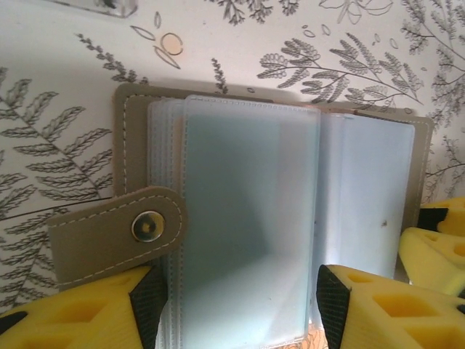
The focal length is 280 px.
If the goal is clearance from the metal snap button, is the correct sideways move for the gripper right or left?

right

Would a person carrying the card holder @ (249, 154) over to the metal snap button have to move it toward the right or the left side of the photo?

left

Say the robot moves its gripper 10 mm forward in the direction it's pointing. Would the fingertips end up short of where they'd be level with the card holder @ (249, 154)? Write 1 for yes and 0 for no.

1

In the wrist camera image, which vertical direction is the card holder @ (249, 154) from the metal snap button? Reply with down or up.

up

